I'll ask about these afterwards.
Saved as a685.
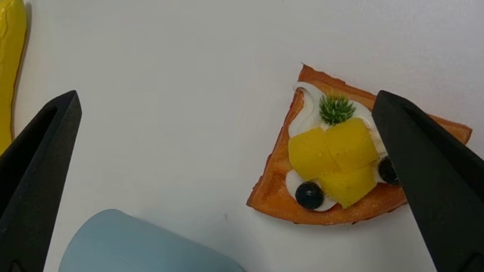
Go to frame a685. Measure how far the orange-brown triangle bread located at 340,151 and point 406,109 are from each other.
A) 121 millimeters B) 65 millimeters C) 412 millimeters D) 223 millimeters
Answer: B
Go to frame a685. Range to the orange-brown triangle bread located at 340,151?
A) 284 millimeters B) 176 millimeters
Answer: B
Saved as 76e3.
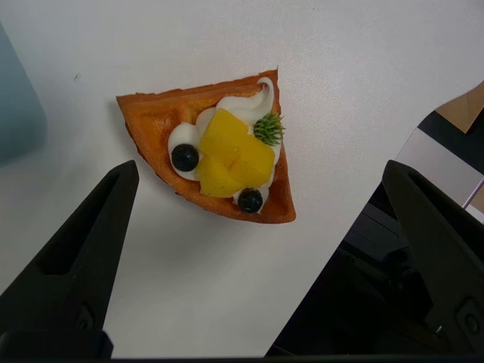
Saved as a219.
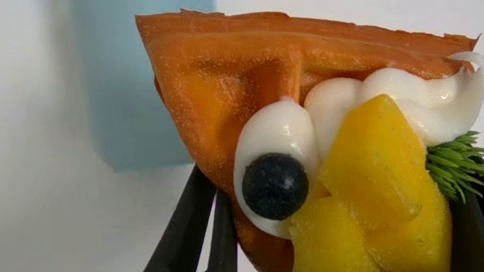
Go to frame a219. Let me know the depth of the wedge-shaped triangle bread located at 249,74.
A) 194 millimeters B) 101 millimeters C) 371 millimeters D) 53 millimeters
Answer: B
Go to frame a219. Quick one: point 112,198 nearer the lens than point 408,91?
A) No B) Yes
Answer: A
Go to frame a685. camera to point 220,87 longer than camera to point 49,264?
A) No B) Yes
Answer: A
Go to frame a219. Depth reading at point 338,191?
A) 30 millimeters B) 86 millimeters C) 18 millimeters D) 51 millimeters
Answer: B
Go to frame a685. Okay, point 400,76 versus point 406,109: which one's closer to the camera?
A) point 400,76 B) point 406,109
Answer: B
